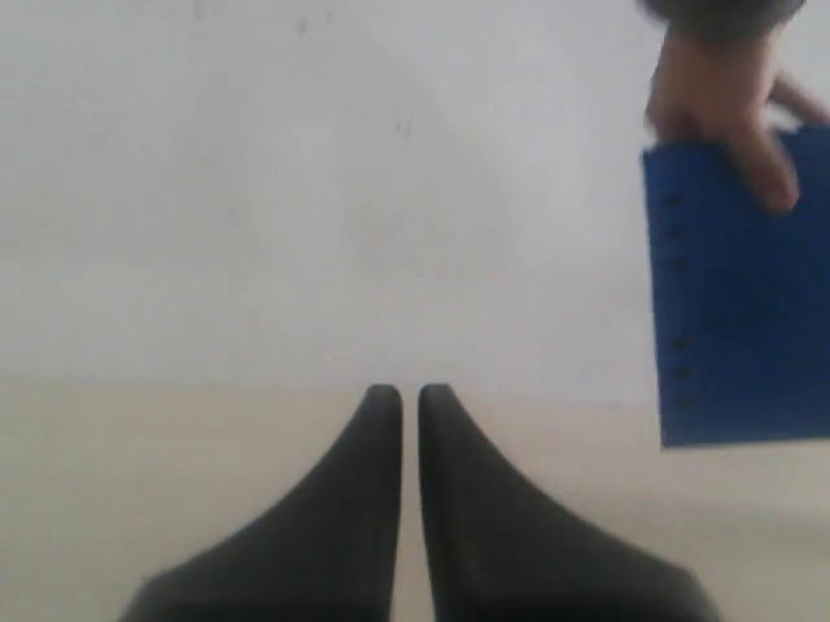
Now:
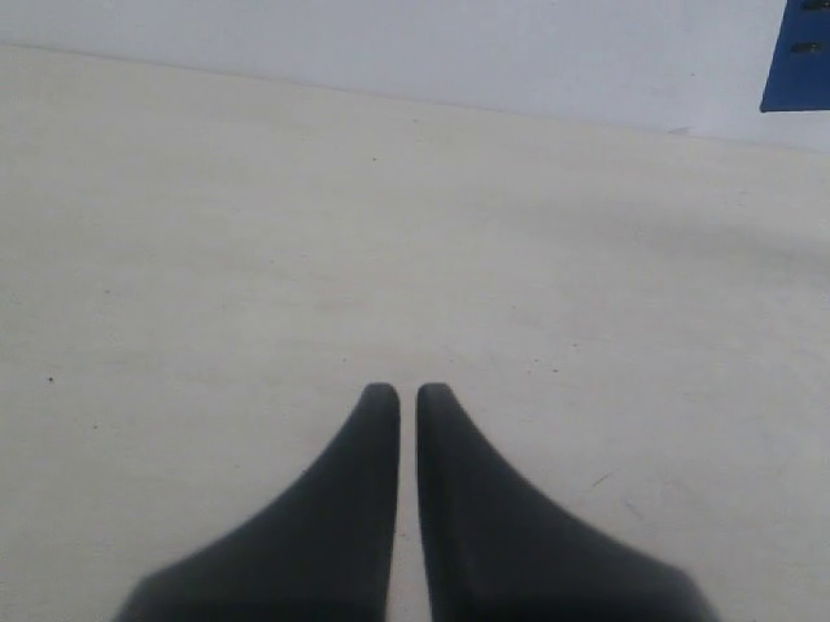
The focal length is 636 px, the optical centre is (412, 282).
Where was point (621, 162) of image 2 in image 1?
[556, 435]
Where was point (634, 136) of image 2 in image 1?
[566, 406]
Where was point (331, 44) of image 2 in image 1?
[289, 348]
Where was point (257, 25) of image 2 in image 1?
[224, 338]
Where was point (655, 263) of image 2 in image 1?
hidden
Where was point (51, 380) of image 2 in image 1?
out of view
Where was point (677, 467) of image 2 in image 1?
out of view
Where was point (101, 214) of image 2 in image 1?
[66, 548]
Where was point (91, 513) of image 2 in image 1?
out of view
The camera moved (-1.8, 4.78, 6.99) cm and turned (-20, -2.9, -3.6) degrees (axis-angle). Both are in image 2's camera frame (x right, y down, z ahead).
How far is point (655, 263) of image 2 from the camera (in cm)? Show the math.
In image 1: hidden, so can't triangulate
Depth: about 49.6 cm
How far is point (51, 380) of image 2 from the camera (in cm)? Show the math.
In image 1: out of view, so can't triangulate
Depth: about 30.9 cm
